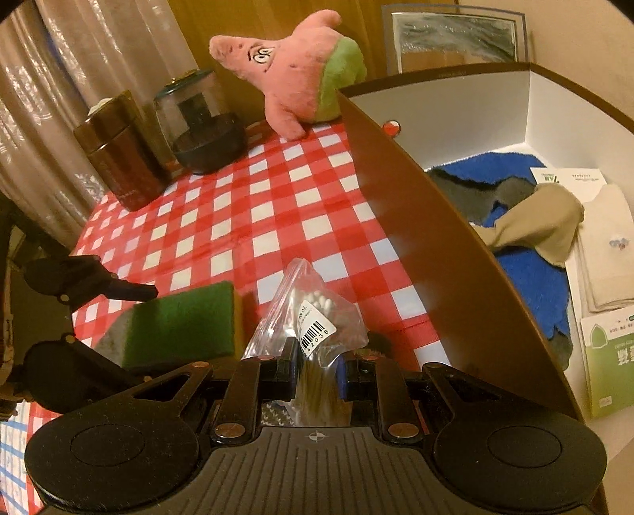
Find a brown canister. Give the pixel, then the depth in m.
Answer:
(118,155), 0.370 m

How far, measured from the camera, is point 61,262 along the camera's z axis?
17.8cm

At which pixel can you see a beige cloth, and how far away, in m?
(539,221), 0.163 m

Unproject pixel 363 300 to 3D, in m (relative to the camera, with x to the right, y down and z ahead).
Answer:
(0.038, 0.021, 0.230)

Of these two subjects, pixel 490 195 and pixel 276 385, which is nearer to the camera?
pixel 276 385

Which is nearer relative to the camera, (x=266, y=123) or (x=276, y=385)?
(x=276, y=385)

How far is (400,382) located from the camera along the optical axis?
74 mm

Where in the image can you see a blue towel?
(527, 273)

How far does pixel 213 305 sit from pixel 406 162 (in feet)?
0.576

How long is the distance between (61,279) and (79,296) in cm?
2.3

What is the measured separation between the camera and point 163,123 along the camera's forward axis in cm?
37.7

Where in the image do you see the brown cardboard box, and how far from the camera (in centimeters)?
[416,221], 16.0 centimeters

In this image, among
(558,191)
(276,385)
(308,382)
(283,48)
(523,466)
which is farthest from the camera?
(283,48)

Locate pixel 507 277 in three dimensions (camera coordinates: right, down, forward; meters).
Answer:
(0.063, 0.001, 0.083)

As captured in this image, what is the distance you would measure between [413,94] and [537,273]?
0.190m

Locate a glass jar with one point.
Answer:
(186,106)

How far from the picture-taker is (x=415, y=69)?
13.61 inches

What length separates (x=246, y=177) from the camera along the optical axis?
1.276ft

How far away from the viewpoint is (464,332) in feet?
0.449

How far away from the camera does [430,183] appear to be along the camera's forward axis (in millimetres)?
118

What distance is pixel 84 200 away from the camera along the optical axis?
4.401 feet

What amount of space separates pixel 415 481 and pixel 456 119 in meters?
0.319
